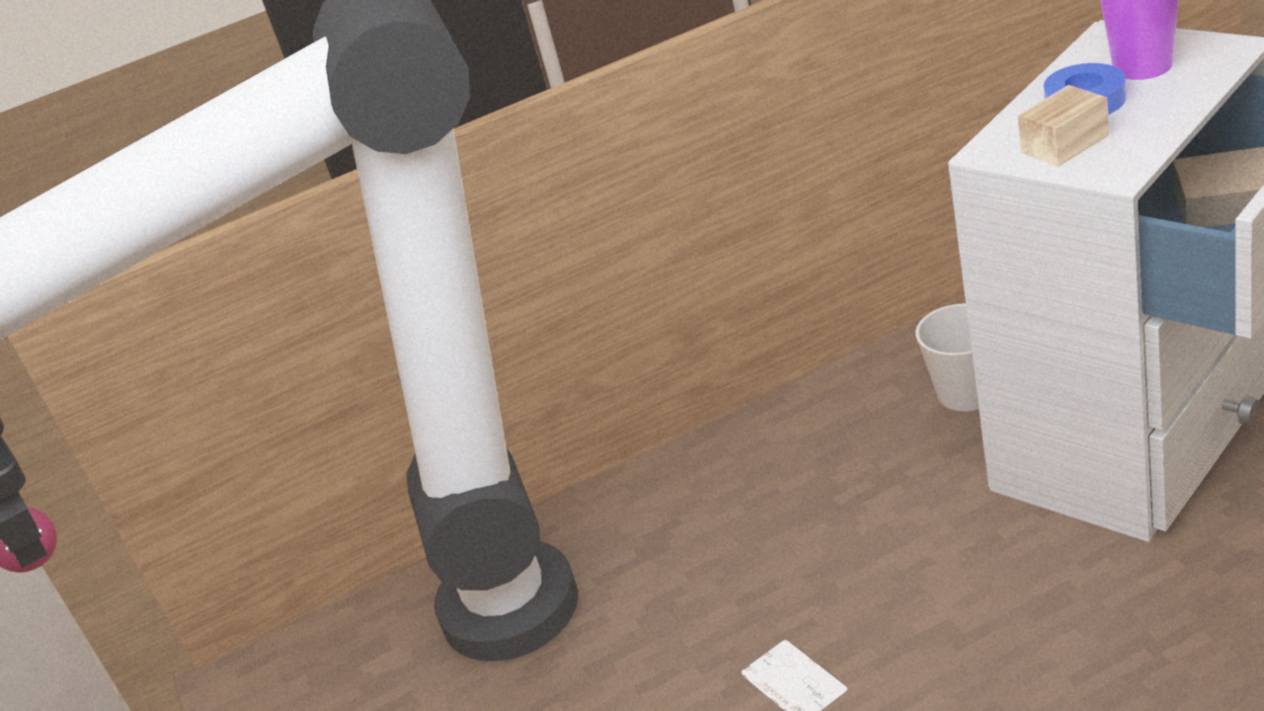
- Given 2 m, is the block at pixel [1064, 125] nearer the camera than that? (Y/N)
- Y
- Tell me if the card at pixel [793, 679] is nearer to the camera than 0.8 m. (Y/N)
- N
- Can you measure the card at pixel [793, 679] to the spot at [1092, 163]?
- around 0.51 m
